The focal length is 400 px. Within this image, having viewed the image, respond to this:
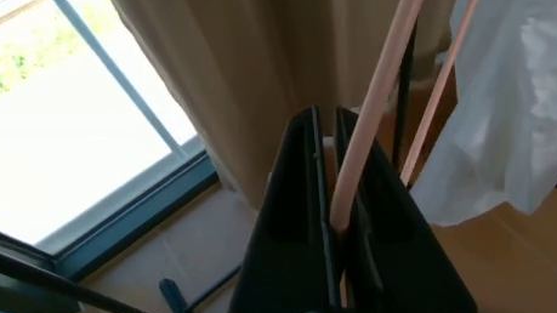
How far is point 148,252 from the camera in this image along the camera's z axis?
4.240ft

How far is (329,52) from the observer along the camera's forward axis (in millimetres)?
964

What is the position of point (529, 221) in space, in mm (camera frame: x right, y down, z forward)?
(732, 190, 1126)

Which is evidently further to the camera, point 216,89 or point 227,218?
point 227,218

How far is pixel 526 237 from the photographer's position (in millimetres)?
1103

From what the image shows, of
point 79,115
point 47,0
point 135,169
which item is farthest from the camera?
point 135,169

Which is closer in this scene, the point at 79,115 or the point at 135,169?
the point at 79,115

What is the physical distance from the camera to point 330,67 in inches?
39.72

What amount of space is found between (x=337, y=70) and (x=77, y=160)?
76.7cm

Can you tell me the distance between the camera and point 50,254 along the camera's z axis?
4.145ft

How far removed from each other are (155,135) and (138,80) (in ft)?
0.655

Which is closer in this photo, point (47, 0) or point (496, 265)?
point (47, 0)

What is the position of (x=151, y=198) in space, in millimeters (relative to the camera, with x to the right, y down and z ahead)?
(-419, 136, 1329)

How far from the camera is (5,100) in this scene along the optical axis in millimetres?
895

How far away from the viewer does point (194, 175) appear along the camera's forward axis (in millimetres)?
1346

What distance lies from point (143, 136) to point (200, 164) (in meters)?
0.221

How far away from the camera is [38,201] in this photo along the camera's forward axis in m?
1.155

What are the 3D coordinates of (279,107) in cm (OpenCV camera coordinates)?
(0.3, -12.6, 100.1)

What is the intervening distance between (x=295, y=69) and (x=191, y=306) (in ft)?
2.400

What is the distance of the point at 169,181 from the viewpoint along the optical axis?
1.348 meters

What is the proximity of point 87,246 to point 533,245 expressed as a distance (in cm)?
133.2

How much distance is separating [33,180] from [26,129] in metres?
0.180

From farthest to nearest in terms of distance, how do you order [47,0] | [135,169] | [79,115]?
1. [135,169]
2. [79,115]
3. [47,0]
